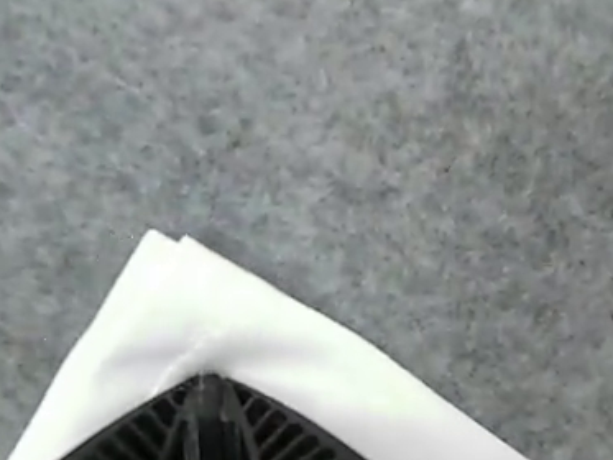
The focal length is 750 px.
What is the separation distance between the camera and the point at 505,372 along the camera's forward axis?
0.129m

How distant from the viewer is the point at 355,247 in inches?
4.89

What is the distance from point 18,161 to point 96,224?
0.050 feet

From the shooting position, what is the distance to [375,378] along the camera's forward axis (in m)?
0.122

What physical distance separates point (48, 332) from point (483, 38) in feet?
0.281

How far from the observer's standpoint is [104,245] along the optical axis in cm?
11.6

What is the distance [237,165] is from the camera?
12.1cm

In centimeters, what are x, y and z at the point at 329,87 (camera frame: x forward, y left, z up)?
(12.4, -0.4, 2.3)

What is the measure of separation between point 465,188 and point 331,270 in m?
0.027

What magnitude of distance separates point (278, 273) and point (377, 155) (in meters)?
0.025

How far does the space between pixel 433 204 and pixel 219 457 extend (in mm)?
54

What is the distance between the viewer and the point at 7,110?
114 mm

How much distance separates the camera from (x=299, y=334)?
0.390ft

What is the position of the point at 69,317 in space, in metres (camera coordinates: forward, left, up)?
(0.115, 0.037, -0.014)

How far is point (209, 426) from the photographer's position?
0.370 feet

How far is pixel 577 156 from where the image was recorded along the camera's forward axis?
0.132 metres

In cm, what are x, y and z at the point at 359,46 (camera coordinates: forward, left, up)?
(12.5, -0.8, 3.0)

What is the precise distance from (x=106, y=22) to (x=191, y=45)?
14 mm
